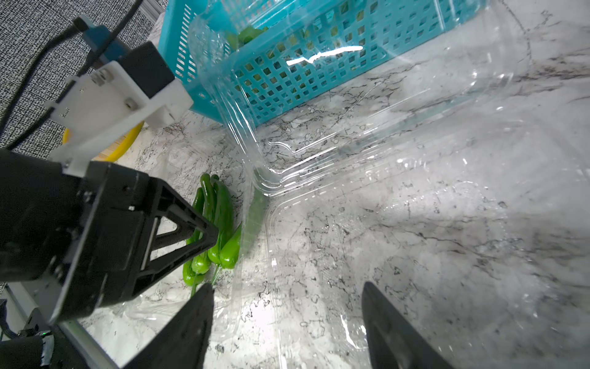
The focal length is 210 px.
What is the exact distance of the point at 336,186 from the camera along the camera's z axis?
0.677 feet

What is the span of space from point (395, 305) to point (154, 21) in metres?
0.893

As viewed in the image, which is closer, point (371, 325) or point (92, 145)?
point (371, 325)

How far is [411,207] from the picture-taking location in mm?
170

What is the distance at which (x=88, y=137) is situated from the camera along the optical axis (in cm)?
12.1

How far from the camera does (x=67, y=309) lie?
9.2 cm

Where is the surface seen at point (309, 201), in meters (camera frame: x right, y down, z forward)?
(0.023, 0.022, 0.214)

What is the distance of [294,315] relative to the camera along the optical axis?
0.593 ft

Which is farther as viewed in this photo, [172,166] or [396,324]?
[172,166]

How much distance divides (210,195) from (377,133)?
0.612 feet

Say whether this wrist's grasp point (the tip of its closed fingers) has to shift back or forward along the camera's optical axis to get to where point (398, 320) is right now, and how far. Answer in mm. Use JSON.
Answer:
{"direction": "back", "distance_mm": 23}

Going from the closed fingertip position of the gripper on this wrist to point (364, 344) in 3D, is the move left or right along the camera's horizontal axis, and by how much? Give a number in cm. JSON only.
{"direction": "right", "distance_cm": 5.7}

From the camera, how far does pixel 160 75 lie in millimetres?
142

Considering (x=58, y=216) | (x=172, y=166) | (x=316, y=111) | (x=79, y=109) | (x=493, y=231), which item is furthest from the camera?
(x=172, y=166)

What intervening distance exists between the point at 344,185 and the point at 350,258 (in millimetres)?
63

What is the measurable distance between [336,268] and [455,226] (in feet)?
0.313

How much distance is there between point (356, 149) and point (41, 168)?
222 mm

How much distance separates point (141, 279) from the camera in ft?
0.408

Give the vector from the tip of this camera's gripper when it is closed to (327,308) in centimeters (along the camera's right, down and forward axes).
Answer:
(3.3, 5.0, 7.6)

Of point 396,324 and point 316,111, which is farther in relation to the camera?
point 316,111

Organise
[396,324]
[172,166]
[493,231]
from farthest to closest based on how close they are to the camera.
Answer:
[172,166], [493,231], [396,324]

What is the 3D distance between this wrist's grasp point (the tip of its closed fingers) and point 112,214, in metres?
0.096

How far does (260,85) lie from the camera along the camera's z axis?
0.219 metres

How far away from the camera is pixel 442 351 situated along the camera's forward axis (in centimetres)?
13.3

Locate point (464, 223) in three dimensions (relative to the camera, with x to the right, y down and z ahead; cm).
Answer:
(13.0, 3.0, 15.1)

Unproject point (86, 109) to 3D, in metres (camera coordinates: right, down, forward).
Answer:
(-0.119, -0.038, 0.122)

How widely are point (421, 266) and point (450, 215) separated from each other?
1.65 inches
